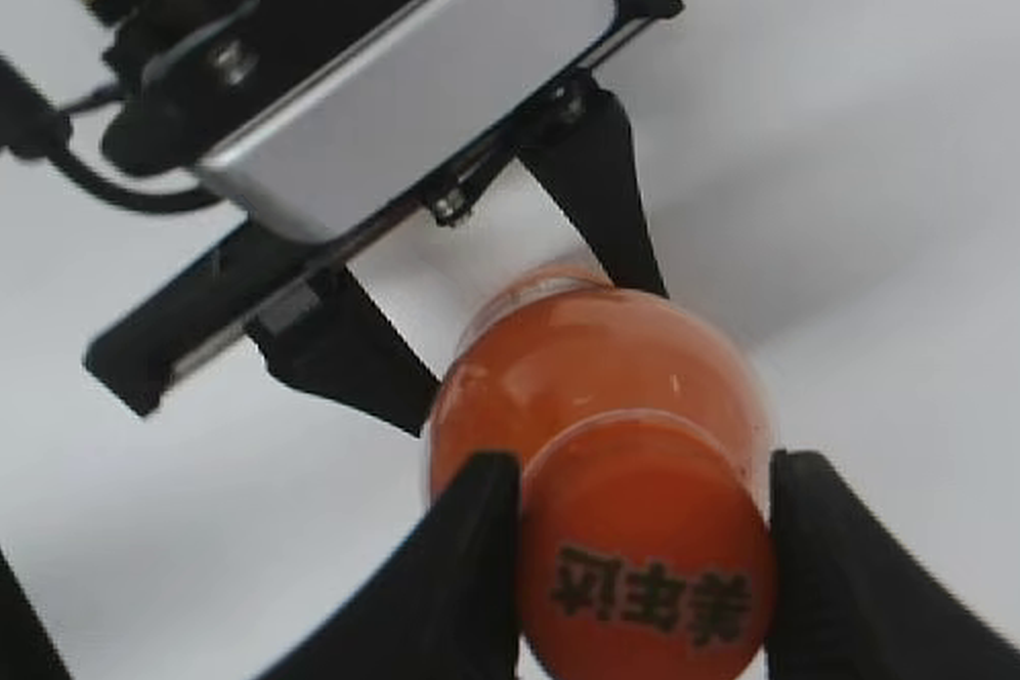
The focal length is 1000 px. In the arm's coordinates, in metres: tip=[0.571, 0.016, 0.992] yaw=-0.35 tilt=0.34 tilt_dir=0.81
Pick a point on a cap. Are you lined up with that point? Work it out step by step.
Cap: at (648, 590)
Where the gripper would land: (648, 532)
Offset right in the image ≈ -0.003 m
Offset up in the image ≈ 0.000 m
Image right, in the arm's axes = (cos(yaw), sin(yaw)) = (cos(-0.35), sin(-0.35)) = (0.939, -0.343)
Image up, in the arm's axes = (-sin(yaw), cos(yaw)) = (0.343, 0.939)
Move = offset right × image right + offset up × image up = -0.003 × (0.939, -0.343) + 0.000 × (0.343, 0.939) = (-0.003, 0.001) m
New position = tip + move = (0.571, 0.016) + (-0.003, 0.001) = (0.568, 0.017) m
Distance to move = √((-0.003)² + 0.001²) = 0.003 m
Lined up (within 0.02 m)? 0.003 < 0.02, so yes
